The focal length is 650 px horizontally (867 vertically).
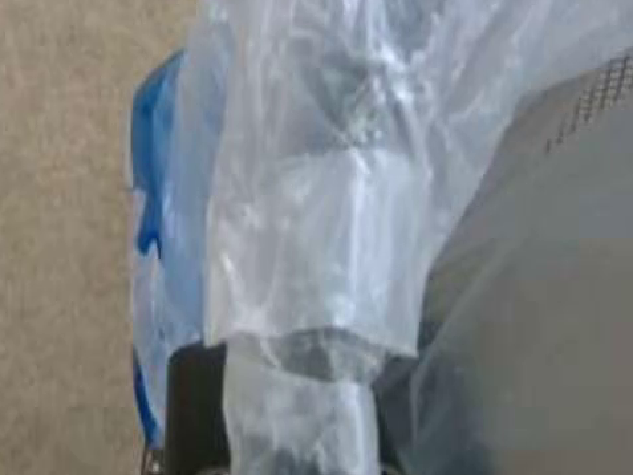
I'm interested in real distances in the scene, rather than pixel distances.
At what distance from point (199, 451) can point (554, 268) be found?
0.167 m

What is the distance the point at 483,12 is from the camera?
10.5 centimetres

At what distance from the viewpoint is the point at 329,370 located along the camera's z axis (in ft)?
0.296

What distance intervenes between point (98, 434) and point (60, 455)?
1.00 inches

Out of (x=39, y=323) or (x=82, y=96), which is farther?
(x=82, y=96)

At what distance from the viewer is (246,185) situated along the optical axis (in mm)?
98

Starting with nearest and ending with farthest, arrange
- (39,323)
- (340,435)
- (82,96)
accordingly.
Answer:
1. (340,435)
2. (39,323)
3. (82,96)

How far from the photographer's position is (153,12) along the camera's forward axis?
19.09 inches

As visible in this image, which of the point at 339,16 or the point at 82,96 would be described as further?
the point at 82,96

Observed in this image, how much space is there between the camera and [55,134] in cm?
42.0

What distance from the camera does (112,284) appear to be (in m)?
0.403

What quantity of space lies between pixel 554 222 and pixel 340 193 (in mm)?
177

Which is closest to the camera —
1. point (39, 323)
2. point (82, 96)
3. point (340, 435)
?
point (340, 435)

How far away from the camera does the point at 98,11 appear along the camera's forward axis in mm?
466

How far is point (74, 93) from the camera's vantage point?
436 millimetres

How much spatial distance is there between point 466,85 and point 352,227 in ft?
0.094

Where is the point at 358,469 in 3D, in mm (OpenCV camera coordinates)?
(6, 25, 91)

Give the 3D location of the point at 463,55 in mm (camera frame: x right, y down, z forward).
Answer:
(21, -20, 105)

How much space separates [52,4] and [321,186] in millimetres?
424

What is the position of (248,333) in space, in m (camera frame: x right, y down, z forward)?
(-0.010, 0.010, 0.091)

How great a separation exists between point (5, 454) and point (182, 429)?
274 millimetres

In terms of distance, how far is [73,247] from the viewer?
40.0 cm
